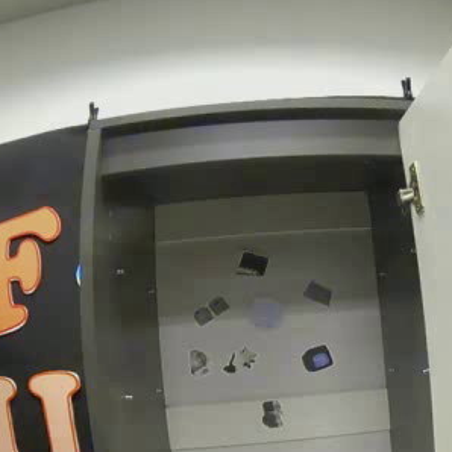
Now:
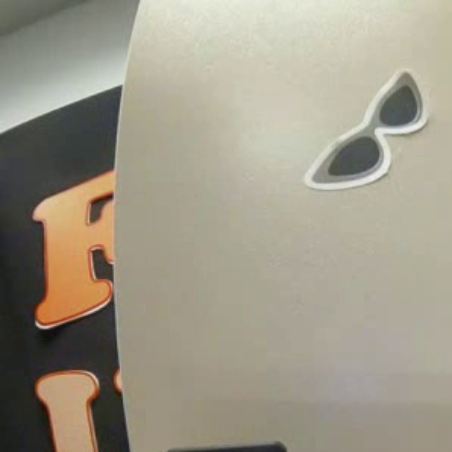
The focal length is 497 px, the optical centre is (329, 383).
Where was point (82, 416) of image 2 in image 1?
[2, 413]
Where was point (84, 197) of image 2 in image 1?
[5, 235]
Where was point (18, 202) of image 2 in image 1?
out of view
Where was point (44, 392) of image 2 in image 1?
out of view
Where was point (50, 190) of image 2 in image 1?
out of view
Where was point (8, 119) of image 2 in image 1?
out of view
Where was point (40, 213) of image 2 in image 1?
out of view
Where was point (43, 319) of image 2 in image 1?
out of view
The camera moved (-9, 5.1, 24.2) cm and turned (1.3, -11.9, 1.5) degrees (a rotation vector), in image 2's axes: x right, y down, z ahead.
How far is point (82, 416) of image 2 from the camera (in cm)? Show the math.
Match in image 1: (2, 413)
Lens distortion: too large to triangulate
Estimated depth ≈ 75.8 cm
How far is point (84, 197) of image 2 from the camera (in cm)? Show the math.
Match in image 1: (5, 235)
Lens distortion: too large to triangulate
Estimated depth ≈ 76.6 cm
